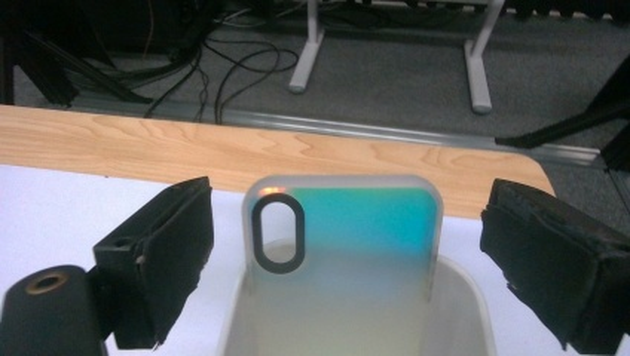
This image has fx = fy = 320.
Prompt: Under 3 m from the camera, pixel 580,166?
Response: Yes

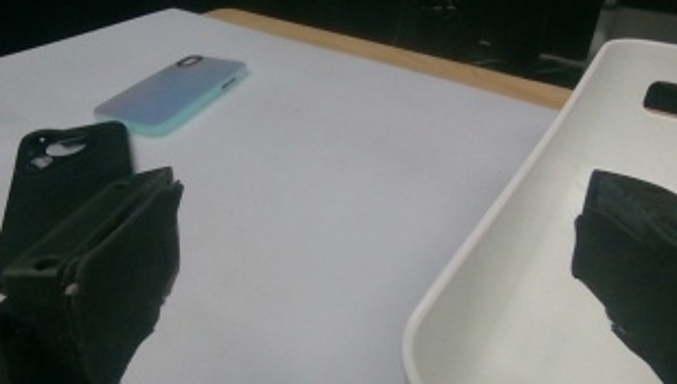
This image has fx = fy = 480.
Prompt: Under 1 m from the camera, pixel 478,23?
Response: No

